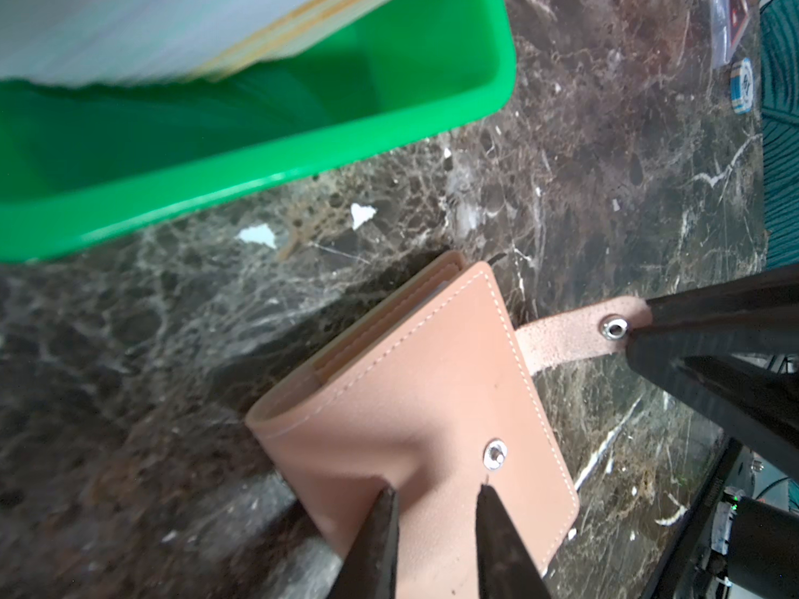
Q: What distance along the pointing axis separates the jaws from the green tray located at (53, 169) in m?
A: 0.008
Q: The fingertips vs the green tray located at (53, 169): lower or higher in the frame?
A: lower
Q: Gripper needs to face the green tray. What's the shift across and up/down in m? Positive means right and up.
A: -0.068, 0.078
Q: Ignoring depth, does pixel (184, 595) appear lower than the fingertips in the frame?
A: yes
